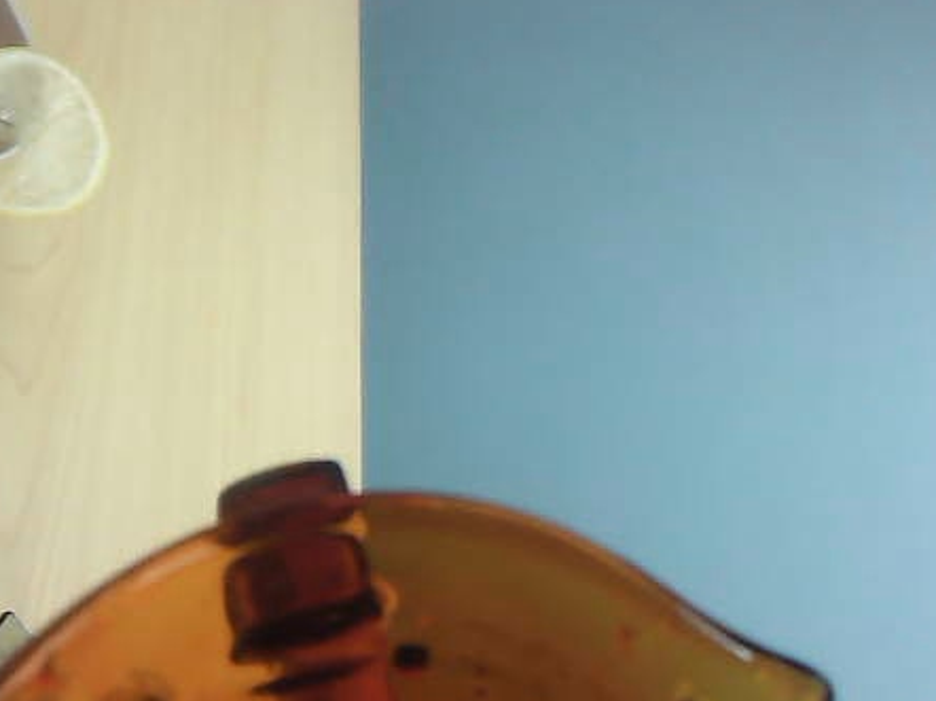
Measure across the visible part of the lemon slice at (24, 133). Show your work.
Actual span ≈ 5.6 cm
Edge pixels: (24, 47), (24, 214)
Span in the image = 214 − 47 = 167 px
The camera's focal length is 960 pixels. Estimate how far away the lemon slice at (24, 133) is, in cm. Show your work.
Distance from the camera = focal length × actual span ÷ span in the image = 960 × 5.6 ÷ 167 = 32.2 cm
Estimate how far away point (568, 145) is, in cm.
207.2
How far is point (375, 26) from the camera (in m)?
2.414
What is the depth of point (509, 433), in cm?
180.2
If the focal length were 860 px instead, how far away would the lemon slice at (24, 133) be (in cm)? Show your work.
Distance from the camera = focal length × actual span ÷ span in the image = 860 × 5.6 ÷ 167 = 28.8 cm
